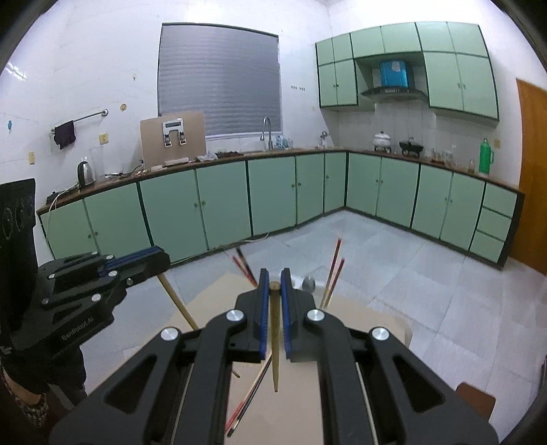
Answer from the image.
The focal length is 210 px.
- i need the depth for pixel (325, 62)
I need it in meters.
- 2.18 m.
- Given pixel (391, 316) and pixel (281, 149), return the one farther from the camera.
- Pixel (281, 149).
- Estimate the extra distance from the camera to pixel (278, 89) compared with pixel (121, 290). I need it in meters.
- 2.05 m.
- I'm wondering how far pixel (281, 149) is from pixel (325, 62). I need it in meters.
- 1.50 m.
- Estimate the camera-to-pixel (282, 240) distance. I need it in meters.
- 1.97 m.
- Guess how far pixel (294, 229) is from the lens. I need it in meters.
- 2.17 m.
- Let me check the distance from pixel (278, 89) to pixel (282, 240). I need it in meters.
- 1.78 m.
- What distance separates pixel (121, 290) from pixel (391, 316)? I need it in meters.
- 0.57 m.
